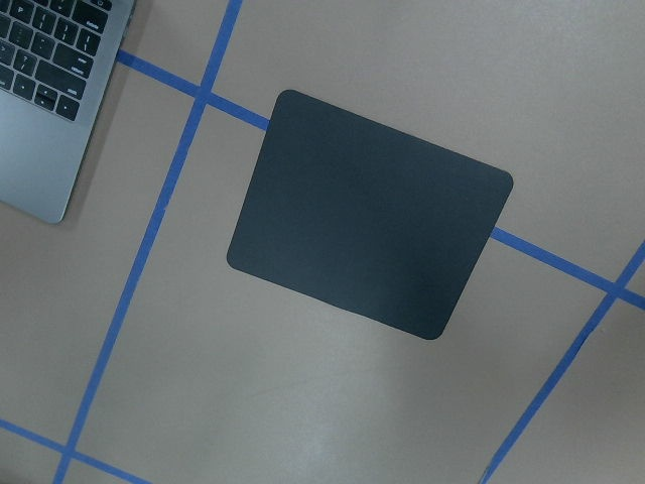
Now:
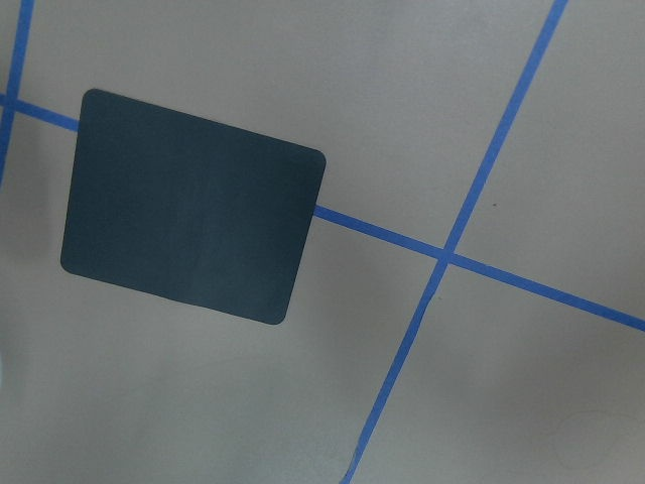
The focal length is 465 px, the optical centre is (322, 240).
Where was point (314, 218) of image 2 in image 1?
[490, 239]
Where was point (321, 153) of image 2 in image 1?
[509, 175]
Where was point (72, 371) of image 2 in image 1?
[218, 363]
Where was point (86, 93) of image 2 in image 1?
[281, 93]
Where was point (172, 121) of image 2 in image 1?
[364, 129]
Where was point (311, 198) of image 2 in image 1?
[491, 219]
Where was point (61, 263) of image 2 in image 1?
[228, 259]
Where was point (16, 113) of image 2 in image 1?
[207, 105]
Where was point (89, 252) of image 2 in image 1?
[256, 250]
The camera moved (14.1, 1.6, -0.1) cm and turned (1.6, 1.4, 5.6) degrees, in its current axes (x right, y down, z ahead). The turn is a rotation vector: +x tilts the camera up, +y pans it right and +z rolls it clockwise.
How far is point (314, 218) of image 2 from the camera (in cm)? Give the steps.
Same point in image 1: (490, 239)
Lens distortion: small
Corrected for the turn = (490, 239) rotated by (-1.6, -1.4, -5.6) degrees = (477, 236)
Parallax in x = 477 - 314 = 163 px
Pixels from centre = 477 - 322 = 155 px
Depth = (focal length * move right - pixels from centre * move ahead) / parallax = (465 * 14.1 - 155 * (-0.1)) / 163 = (6556.5 - (-15.5)) / 163 = 6572 / 163 = 40.3 cm
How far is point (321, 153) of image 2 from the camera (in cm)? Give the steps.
Same point in image 1: (509, 175)
Lens distortion: small
Corrected for the turn = (509, 175) rotated by (-1.6, -1.4, -5.6) degrees = (489, 172)
Parallax in x = 489 - 321 = 168 px
Pixels from centre = 489 - 322 = 167 px
Depth = (focal length * move right - pixels from centre * move ahead) / parallax = (465 * 14.1 - 167 * (-0.1)) / 168 = (6556.5 - (-16.7)) / 168 = 6573.2 / 168 = 39.1 cm
